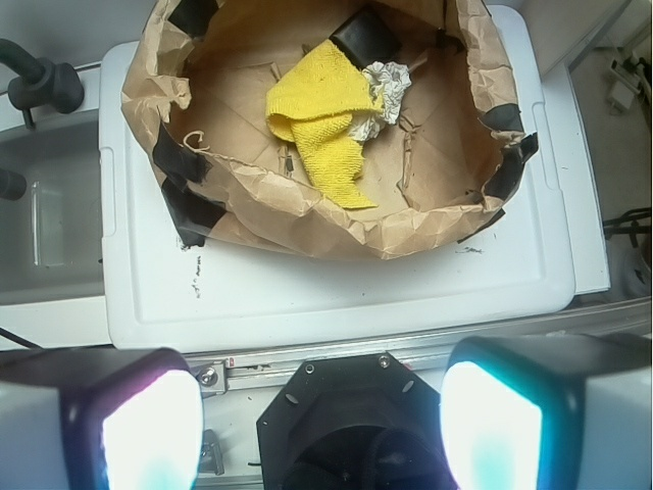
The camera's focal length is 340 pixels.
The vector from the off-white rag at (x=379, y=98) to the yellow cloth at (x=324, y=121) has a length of 5.1 cm.
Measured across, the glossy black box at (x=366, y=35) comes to 4.9 cm.
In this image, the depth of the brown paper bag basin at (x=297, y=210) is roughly 18.8 cm.
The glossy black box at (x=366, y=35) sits 28.1 cm from the camera.
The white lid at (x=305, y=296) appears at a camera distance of 30.7 cm.
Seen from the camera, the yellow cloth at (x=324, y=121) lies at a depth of 27.2 cm.
